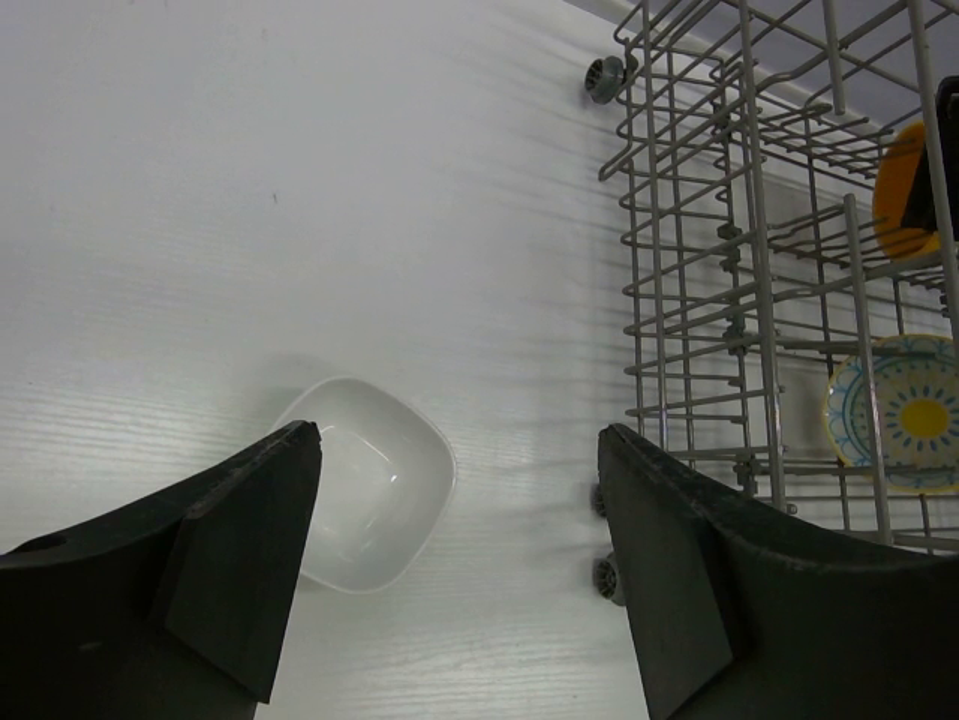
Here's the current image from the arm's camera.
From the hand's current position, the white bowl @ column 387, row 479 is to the left.
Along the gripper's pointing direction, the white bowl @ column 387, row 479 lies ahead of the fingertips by 0.090 m.
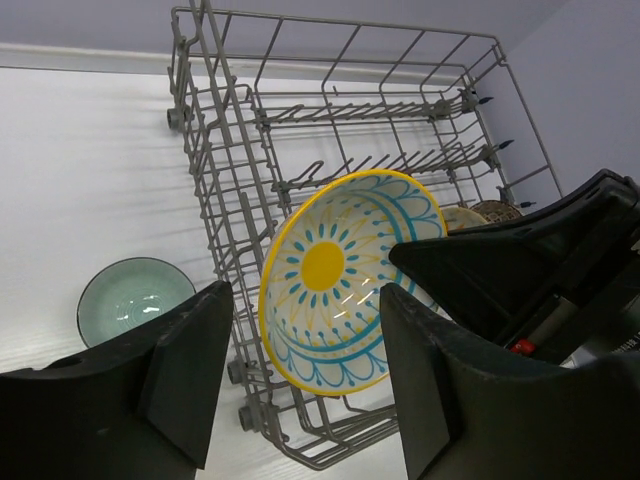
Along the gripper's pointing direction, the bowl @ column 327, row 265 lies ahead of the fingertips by 0.059 m.
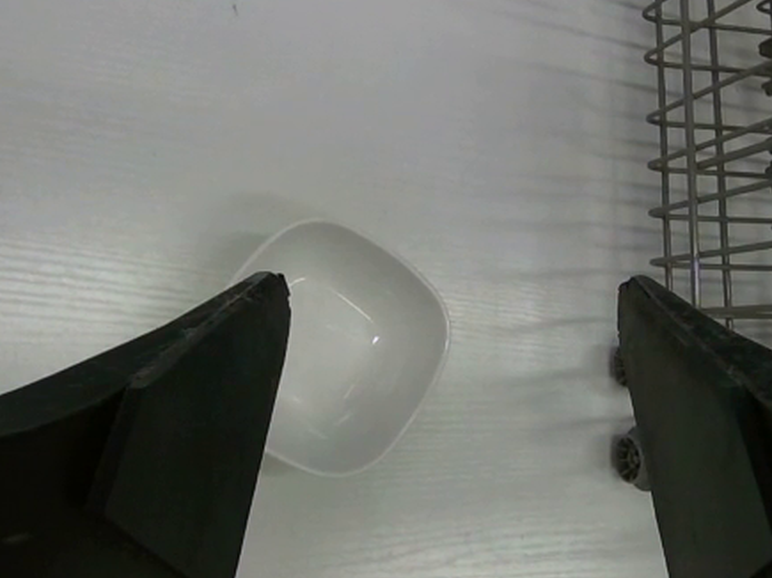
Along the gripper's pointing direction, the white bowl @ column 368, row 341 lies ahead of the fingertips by 0.090 m.
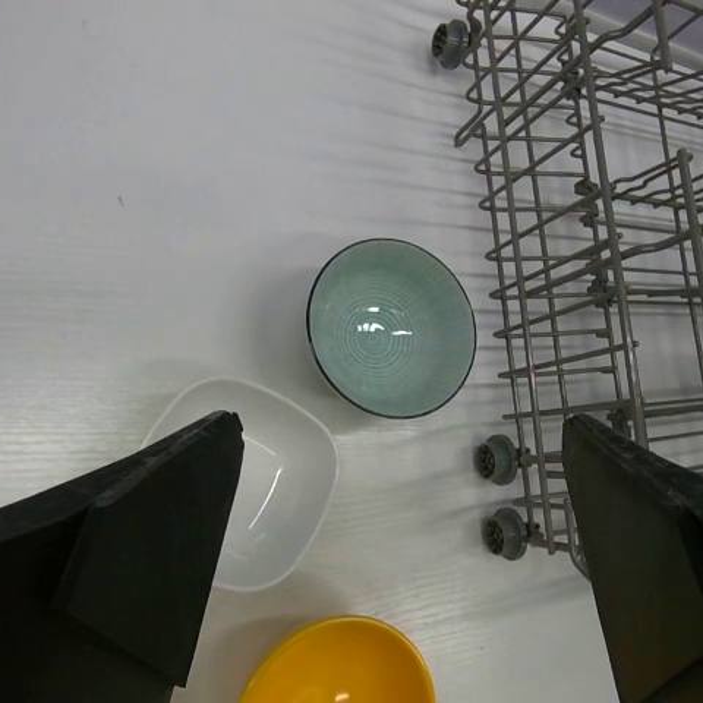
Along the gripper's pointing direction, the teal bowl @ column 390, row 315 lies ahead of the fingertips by 0.187 m.
